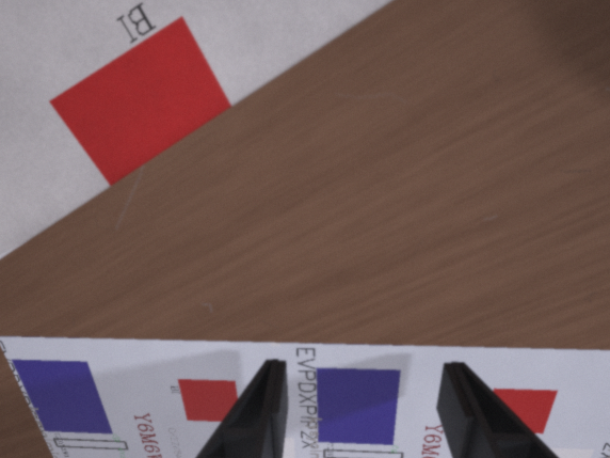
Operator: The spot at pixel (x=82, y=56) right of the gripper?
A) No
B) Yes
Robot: A
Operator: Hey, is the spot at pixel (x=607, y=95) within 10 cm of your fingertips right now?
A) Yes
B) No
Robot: A
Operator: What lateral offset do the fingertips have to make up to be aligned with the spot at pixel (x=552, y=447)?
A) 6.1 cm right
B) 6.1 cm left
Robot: A
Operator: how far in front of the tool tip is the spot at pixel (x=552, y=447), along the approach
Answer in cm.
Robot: 0.7 cm
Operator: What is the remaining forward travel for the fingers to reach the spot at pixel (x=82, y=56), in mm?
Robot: 9 mm
